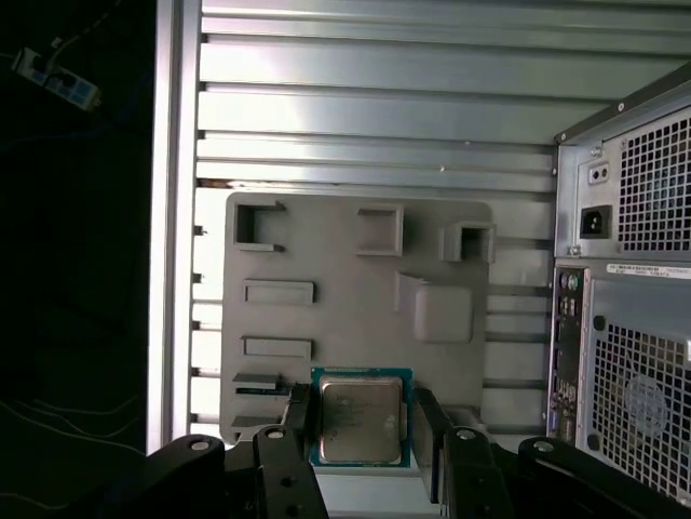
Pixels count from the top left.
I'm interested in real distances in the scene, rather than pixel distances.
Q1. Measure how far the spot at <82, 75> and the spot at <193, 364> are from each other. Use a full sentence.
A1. The segment joining the spot at <82, 75> and the spot at <193, 364> has a length of 116.5 cm.

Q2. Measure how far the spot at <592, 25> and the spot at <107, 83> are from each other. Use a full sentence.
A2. The segment joining the spot at <592, 25> and the spot at <107, 83> has a length of 121.8 cm.

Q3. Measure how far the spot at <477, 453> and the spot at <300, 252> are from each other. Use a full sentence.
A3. The segment joining the spot at <477, 453> and the spot at <300, 252> has a length of 26.4 cm.

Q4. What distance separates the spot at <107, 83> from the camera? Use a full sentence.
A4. The spot at <107, 83> appears at a camera distance of 116.3 cm.

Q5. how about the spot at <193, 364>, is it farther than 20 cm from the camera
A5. yes

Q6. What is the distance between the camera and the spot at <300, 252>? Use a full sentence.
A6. The spot at <300, 252> has a depth from the camera of 35.0 cm.

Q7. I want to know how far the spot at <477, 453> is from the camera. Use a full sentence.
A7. The camera sees the spot at <477, 453> at a depth of 10.0 cm.

